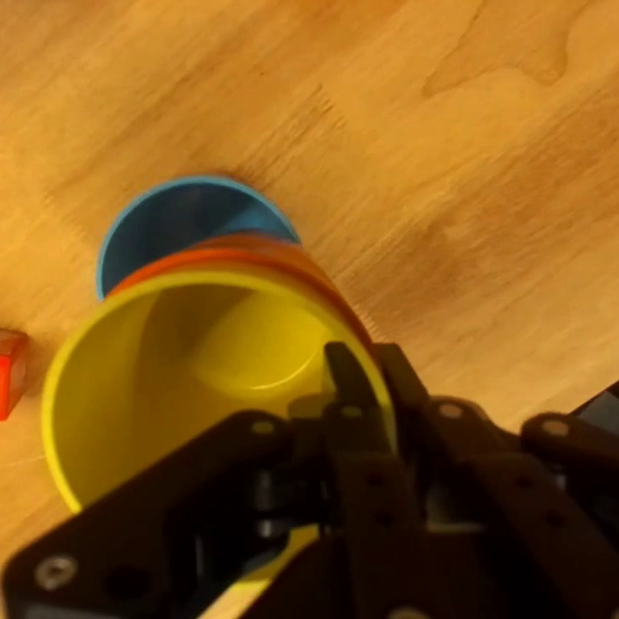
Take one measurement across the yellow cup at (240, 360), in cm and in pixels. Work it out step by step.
Actual size ≈ 7.9 cm
Opposite edges: (43, 412), (353, 331)
Size in the image = √((353 − 43)² + (412 − 331)²) = 320 px
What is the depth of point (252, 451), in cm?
11.3
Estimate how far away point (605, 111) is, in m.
0.292
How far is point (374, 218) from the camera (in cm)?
30.8
